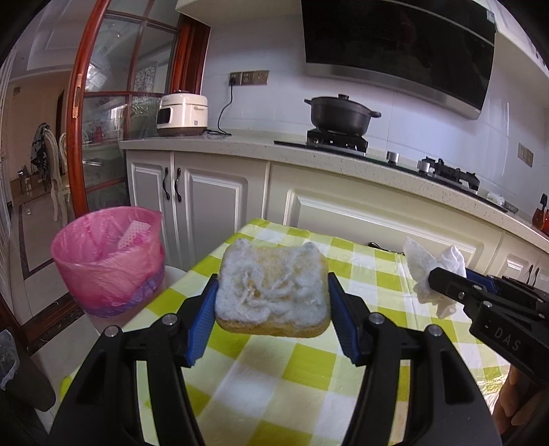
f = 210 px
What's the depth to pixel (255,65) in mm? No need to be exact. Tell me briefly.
I'd estimate 945 millimeters.
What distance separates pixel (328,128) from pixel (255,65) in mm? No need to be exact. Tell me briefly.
~709 millimeters
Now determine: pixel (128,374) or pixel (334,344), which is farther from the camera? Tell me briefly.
I'd go with pixel (334,344).
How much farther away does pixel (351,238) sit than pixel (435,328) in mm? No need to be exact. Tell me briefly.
Something like 474 millimeters.
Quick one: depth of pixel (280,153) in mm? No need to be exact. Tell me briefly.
Somewhere near 499 millimeters.
